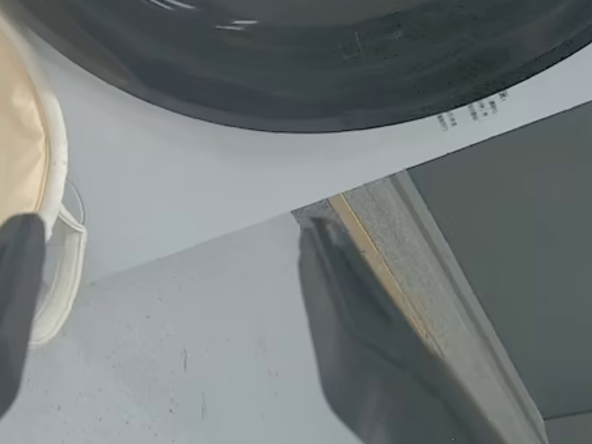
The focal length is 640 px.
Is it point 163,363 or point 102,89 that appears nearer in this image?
point 102,89

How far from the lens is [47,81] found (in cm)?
44.8

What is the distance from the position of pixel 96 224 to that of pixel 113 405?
248 mm

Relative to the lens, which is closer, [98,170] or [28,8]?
[28,8]

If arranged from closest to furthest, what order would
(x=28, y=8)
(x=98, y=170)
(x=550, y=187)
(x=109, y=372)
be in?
(x=28, y=8) < (x=98, y=170) < (x=109, y=372) < (x=550, y=187)

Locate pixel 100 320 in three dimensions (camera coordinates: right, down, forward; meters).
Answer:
(-0.226, 0.116, 0.734)

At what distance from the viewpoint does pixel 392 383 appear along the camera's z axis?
0.079 metres

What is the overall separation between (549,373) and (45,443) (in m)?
1.858

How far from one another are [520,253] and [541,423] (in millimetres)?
755

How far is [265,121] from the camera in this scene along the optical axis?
437mm

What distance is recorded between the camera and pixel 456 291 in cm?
183.8

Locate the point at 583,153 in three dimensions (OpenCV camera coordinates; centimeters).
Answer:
(66.0, -16.1, 159.9)

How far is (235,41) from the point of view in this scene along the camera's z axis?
1.363 feet

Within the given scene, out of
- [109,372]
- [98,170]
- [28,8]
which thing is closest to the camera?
[28,8]

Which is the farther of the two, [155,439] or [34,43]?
[155,439]

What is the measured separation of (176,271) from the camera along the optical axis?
912mm

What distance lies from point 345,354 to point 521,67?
1.160ft

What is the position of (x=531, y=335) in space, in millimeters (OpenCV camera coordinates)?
(678, 330, 2046)

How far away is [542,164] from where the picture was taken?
162.9cm

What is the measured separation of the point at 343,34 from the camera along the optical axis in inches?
16.11

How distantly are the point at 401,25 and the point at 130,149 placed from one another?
9.43 inches

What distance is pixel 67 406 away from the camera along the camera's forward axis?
651mm

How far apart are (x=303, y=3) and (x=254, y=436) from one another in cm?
72.9
